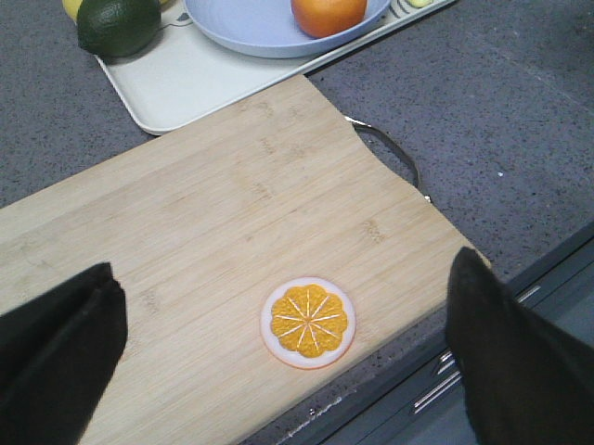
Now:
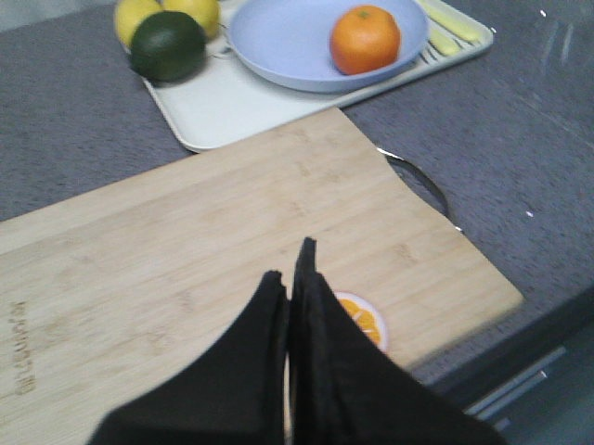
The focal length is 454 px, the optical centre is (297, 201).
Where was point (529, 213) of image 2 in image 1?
[500, 173]
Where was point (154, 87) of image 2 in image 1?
[107, 65]
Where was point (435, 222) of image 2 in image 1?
[404, 194]
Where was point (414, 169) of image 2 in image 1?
[383, 135]
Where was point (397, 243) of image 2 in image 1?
[365, 219]
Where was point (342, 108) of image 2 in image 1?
[307, 73]
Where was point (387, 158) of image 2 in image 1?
[354, 126]
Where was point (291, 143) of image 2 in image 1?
[254, 118]
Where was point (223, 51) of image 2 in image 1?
[181, 18]
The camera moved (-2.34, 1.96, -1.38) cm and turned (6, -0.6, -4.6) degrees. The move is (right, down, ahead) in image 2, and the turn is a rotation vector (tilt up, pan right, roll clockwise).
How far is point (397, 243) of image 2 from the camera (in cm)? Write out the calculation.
In image 1: (365, 219)
Lens distortion: small
With the camera's turn undone = (365, 219) rotated by (-6, 0.6, 4.6) degrees = (367, 273)
Disparity in x = 367 - 397 = -30 px
Pixels from centre = 367 - 297 = 70 px
Depth = (focal length · move right - pixels from centre · move ahead) / disparity = (454 · (-2.34) - 70 · (-1.38)) / (-30) = (-1062.36 - (-96.6)) / (-30) = -965.76 / (-30) = 32.2 cm
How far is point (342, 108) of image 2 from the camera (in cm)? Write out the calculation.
In image 1: (307, 73)
Lens distortion: small
With the camera's turn undone = (307, 73) rotated by (-6, 0.6, 4.6) degrees = (320, 124)
Disparity in x = 320 - 342 = -22 px
Pixels from centre = 320 - 297 = 23 px
Depth = (focal length · move right - pixels from centre · move ahead) / disparity = (454 · (-2.34) - 23 · (-1.38)) / (-22) = (-1062.36 - (-31.74)) / (-22) = -1030.62 / (-22) = 46.8 cm
